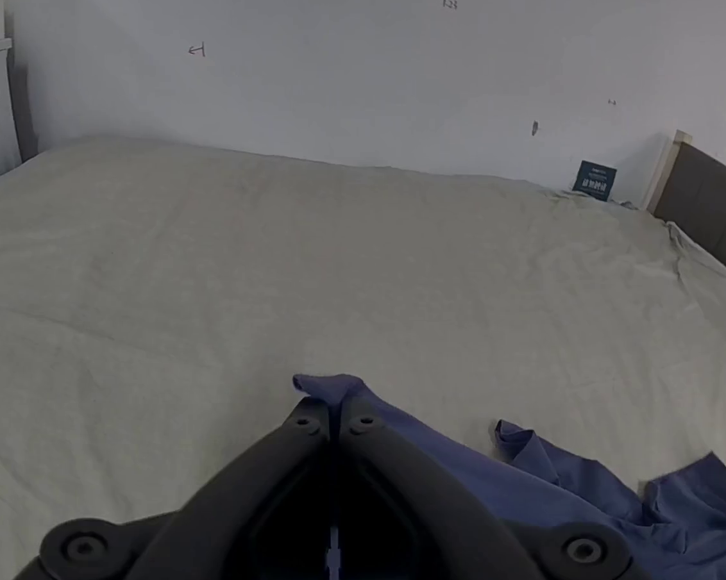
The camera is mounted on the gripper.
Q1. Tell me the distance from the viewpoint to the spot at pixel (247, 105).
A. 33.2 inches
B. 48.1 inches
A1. A. 33.2 inches

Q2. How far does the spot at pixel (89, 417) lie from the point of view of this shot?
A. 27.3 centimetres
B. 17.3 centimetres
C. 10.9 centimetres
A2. A. 27.3 centimetres

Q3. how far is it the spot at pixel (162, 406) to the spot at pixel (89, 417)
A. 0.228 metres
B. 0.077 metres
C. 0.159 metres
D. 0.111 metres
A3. B. 0.077 metres

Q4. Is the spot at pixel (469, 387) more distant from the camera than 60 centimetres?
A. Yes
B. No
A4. B. No

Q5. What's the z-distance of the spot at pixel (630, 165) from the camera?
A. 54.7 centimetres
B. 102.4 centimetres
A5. B. 102.4 centimetres

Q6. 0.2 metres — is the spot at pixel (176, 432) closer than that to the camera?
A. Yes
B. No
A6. B. No

